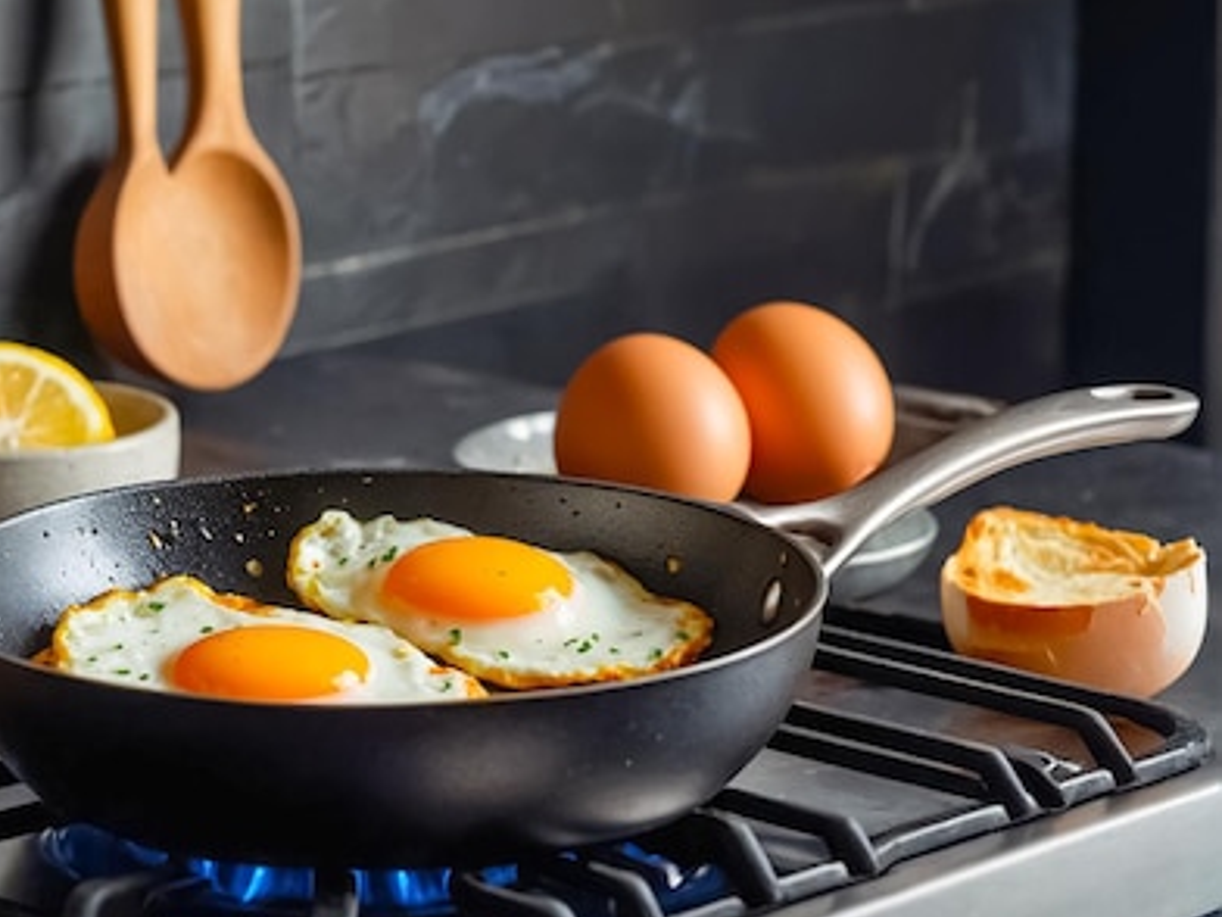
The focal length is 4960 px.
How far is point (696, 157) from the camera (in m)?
1.936
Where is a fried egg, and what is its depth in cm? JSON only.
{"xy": [244, 650], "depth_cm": 121.0}
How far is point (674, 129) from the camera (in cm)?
192.0
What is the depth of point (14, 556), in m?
1.266
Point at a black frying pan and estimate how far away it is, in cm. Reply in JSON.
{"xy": [450, 743], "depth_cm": 112.4}
